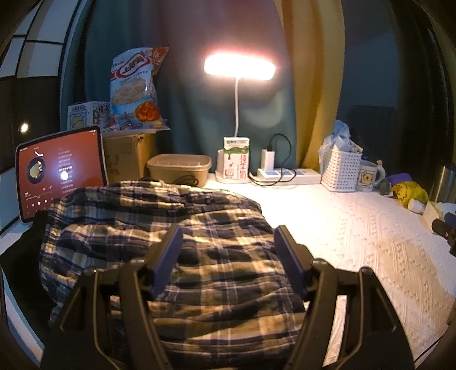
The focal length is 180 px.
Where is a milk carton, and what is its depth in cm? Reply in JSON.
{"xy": [235, 147], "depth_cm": 43.4}
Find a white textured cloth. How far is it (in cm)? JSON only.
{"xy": [353, 230], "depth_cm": 26.3}
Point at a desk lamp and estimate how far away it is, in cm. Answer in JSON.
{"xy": [225, 64], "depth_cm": 31.1}
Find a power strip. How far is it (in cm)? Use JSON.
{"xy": [306, 176], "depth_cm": 46.4}
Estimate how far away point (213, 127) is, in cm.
47.6
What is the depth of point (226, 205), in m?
0.222
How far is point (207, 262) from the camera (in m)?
0.141
